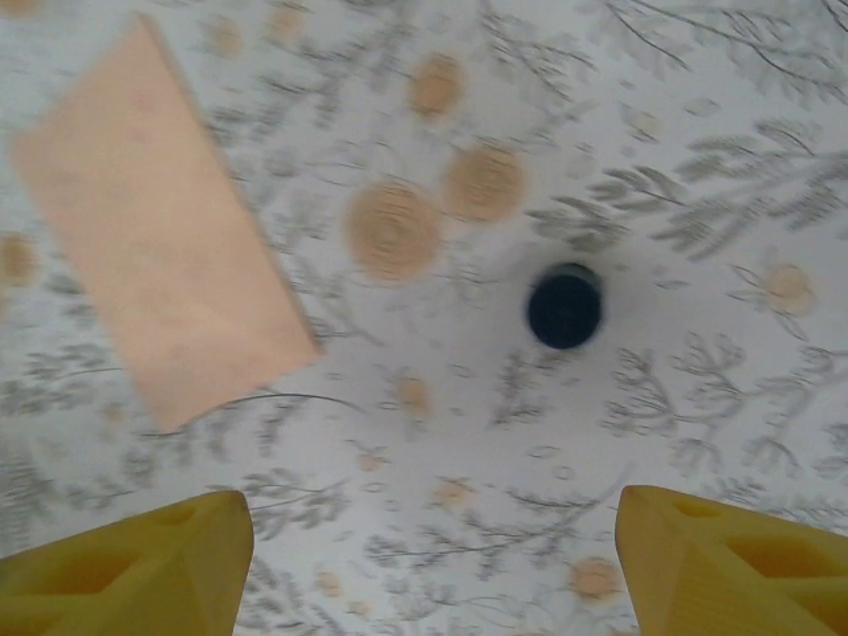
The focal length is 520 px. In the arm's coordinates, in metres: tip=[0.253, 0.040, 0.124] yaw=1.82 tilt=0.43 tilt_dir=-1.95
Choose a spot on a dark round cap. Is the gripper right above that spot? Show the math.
Dark round cap: at (563, 308)
Where the gripper would land: (531, 357)
Gap right in the picture ≈ 0.013 m
Gap up in the picture ≈ 0.024 m
Picture right, in the arm's axes = (cos(yaw), sin(yaw)) = (cos(1.82), sin(1.82)) = (-0.247, 0.969)
Picture up, in the arm's axes = (-sin(yaw), cos(yaw)) = (-0.969, -0.247)
Move = gap right × picture right + gap up × picture up = 0.013 × (-0.247, 0.969) + 0.024 × (-0.969, -0.247) = (-0.026, 0.007) m
New position = tip + move = (0.253, 0.040) + (-0.026, 0.007) = (0.227, 0.047) m
Distance to move = √((-0.026)² + 0.007²) = 0.027 m
Lined up (within 0.02 m)? 0.027 ≥ 0.02, so no
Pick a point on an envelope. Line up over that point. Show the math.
Envelope: at (122, 168)
Where the gripper would land: (531, 357)
Gap right in the picture ≈ -0.188 m
Gap up in the picture ≈ 0.078 m
Picture right, in the arm's axes = (cos(yaw), sin(yaw)) = (cos(1.82), sin(1.82)) = (-0.247, 0.969)
Picture up, in the arm's axes = (-sin(yaw), cos(yaw)) = (-0.969, -0.247)
Move = gap right × picture right + gap up × picture up = -0.188 × (-0.247, 0.969) + 0.078 × (-0.969, -0.247) = (-0.029, -0.201) m
New position = tip + move = (0.253, 0.040) + (-0.029, -0.201) = (0.224, -0.161) m
Distance to move = √((-0.029)² + (-0.201)²) = 0.203 m
Lined up before the move (within 0.02 m)? 0.203 ≥ 0.02, so no
